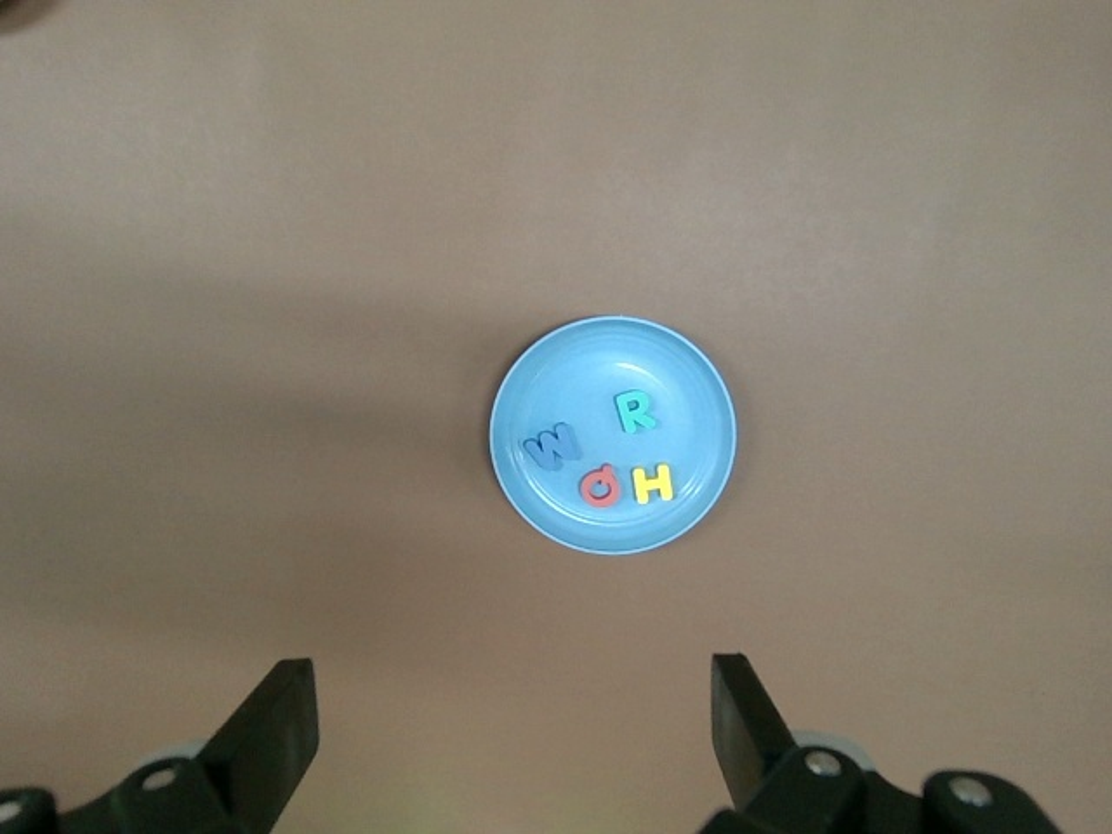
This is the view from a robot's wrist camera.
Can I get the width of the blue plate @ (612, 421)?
To fit around the blue plate @ (612, 421), the fingers should spread 7.8 inches.

